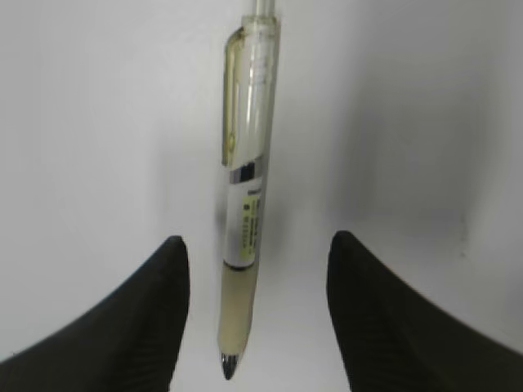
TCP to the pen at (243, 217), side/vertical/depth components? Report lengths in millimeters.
5 mm left, 5 mm up, 20 mm forward
